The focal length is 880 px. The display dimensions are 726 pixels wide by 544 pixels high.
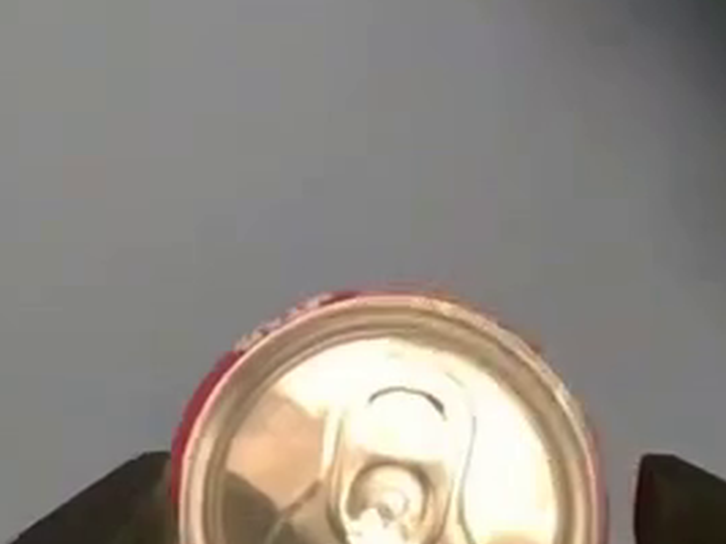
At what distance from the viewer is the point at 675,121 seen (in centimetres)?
25.0

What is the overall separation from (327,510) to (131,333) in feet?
0.49

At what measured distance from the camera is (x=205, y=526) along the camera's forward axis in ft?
0.32

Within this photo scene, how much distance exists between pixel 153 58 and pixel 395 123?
0.07 metres

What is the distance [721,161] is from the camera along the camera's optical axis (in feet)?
0.81

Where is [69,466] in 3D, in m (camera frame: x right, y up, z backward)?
(-0.077, -0.051, -0.225)

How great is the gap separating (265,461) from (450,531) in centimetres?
2.2

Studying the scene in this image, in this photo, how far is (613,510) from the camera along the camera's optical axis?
0.732 feet

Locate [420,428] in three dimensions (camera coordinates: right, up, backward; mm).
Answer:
(6, -18, -100)

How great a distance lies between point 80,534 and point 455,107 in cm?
19.4

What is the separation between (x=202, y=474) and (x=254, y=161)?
158 mm

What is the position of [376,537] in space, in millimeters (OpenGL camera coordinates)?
(1, -30, -97)

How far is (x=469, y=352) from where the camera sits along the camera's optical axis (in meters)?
0.10

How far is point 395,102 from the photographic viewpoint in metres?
0.25

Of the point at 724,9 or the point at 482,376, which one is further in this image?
the point at 724,9

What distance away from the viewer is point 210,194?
245mm

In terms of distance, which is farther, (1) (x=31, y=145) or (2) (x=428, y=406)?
(1) (x=31, y=145)

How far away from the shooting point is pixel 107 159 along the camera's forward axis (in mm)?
249

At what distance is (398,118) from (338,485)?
16.7 centimetres

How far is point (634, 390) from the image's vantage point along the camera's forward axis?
23.1 centimetres
